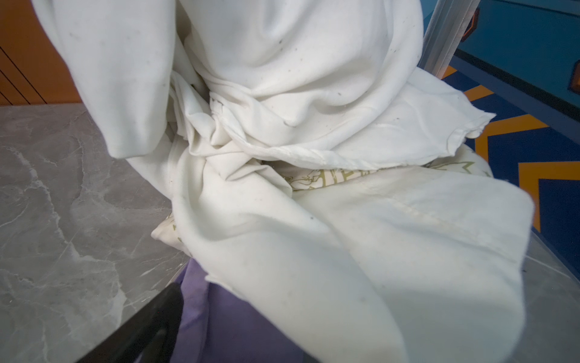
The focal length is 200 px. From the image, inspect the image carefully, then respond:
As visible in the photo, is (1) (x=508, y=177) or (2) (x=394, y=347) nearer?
(2) (x=394, y=347)

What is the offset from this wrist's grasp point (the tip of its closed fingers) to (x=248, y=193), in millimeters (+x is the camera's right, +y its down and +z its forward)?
(-19, -41, 20)

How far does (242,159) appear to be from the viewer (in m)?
0.120

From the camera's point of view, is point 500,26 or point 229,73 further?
point 500,26

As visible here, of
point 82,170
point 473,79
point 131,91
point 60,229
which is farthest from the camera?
point 473,79

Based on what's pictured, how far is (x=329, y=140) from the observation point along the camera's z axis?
0.134 metres

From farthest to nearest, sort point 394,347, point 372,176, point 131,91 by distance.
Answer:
1. point 372,176
2. point 131,91
3. point 394,347

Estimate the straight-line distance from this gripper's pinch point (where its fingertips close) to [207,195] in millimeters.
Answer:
63

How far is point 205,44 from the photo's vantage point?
10.4cm

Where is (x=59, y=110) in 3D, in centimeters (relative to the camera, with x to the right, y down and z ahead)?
(-41.8, -11.4, 37.9)

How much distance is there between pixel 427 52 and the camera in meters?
0.375

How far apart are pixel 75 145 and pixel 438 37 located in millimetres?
616

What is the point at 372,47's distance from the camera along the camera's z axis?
0.404ft

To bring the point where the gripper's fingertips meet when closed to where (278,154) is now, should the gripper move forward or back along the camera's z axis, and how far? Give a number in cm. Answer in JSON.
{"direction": "forward", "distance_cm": 2.5}

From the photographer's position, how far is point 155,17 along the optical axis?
0.082 meters

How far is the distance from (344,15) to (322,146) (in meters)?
0.068

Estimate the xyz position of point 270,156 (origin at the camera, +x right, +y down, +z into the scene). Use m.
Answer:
(-0.007, -0.010, 0.119)

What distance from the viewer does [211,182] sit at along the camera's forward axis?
122 millimetres

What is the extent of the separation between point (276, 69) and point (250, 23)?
2.5 cm

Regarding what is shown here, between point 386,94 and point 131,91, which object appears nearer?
point 131,91

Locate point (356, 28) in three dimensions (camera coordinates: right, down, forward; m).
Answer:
(0.041, -0.077, 0.114)

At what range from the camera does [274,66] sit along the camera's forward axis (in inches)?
4.66

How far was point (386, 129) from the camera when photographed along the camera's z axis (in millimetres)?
157

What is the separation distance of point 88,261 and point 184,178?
160mm

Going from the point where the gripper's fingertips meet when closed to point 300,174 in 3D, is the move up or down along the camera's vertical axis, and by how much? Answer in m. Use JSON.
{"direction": "up", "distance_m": 0.052}

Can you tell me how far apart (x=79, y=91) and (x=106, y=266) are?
0.162 metres

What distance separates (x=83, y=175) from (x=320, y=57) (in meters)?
0.323
